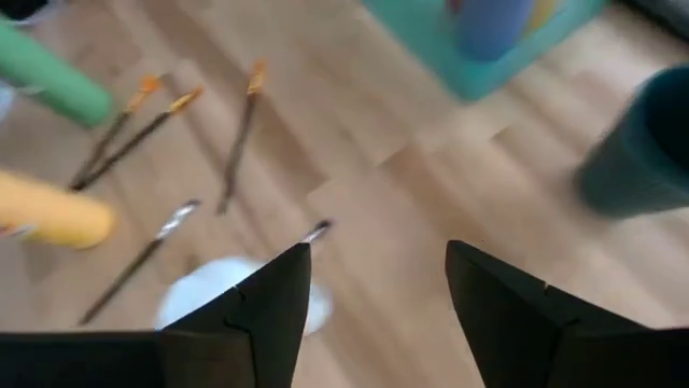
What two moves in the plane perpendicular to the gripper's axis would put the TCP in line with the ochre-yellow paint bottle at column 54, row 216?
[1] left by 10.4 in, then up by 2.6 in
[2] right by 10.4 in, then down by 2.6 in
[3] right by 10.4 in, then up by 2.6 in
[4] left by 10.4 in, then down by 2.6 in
4

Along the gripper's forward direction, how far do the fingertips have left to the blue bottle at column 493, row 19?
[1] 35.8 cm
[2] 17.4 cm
2

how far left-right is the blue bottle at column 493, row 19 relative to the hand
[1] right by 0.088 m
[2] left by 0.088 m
1

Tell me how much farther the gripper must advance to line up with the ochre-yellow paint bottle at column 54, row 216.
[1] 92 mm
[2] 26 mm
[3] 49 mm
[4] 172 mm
4

